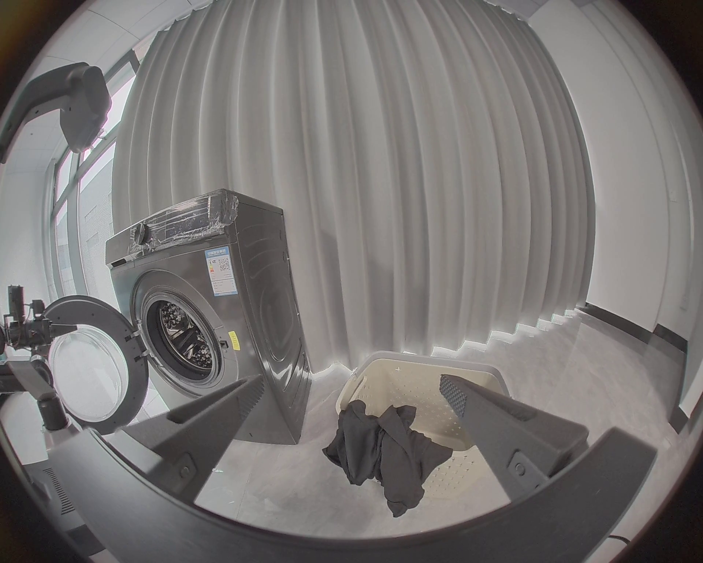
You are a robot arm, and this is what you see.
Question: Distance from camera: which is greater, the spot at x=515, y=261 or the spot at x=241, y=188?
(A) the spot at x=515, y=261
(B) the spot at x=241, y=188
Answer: (A) the spot at x=515, y=261

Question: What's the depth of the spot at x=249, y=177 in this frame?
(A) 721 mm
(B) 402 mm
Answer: (A) 721 mm

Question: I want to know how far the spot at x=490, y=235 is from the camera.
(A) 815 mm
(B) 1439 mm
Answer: (A) 815 mm

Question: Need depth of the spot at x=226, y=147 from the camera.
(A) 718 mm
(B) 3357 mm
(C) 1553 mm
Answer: (A) 718 mm

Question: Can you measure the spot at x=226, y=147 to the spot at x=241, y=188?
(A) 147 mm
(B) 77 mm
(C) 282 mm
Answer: (C) 282 mm

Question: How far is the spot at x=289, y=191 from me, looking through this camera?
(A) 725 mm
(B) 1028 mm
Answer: (A) 725 mm

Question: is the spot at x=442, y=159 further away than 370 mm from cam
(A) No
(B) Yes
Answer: (B) Yes

